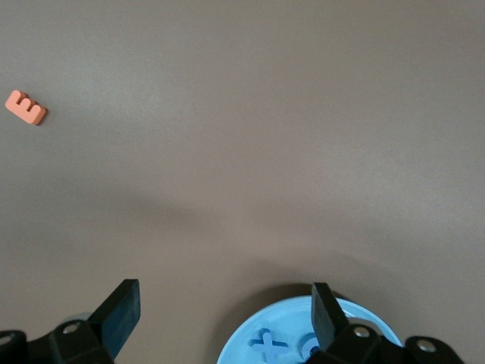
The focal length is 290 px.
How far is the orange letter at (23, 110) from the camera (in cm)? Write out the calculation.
Actual size ~ 2.0 cm
Edge pixels: (19, 117), (30, 100)
Size in the image = sqrt((30 - 19)**2 + (117 - 100)**2) = 20 px
Depth = focal length * actual size / size in the image = 290 * 2.0 / 20 = 29.0 cm
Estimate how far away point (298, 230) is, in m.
0.299
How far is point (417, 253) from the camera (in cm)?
30.2
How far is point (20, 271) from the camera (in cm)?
30.1
